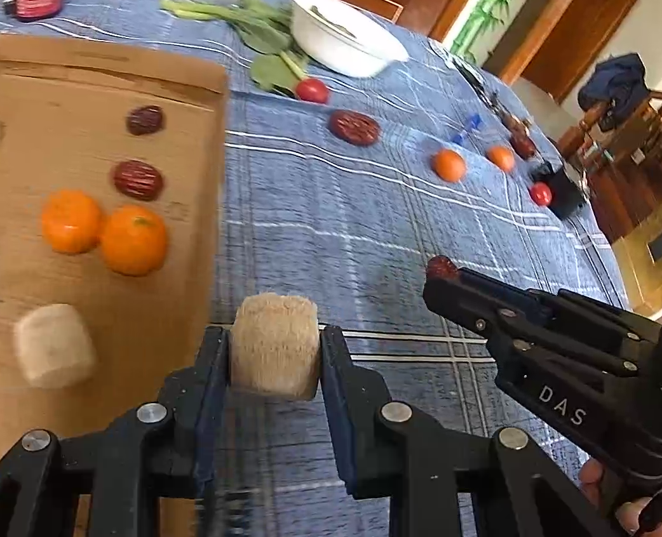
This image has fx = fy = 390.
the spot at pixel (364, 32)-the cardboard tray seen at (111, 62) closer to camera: the cardboard tray seen at (111, 62)
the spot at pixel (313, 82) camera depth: 32 centimeters
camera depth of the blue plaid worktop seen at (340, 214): 27 centimeters
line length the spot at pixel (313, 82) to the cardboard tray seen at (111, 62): 17 centimeters
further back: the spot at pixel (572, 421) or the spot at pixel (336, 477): the spot at pixel (336, 477)
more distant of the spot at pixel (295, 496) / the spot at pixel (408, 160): the spot at pixel (408, 160)
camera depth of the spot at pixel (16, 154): 18 centimeters
